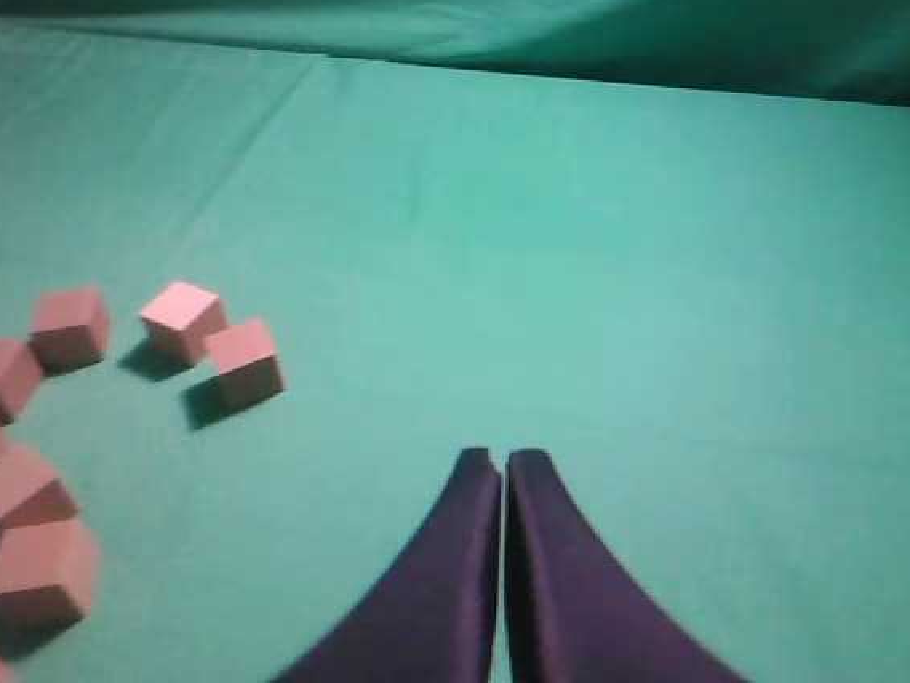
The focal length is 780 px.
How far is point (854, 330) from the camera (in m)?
0.438
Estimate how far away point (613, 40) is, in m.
0.663
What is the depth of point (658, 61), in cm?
66.7
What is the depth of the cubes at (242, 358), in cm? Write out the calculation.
Actual size: about 4.3 cm
Edges: (233, 326), (255, 404)
Size in pixels = sqrt((255 - 233)^2 + (404 - 326)^2) = 81 px
Distance from the camera = focal length * actual size / size in pixels = 780 * 4.3 / 81 = 41.4 cm
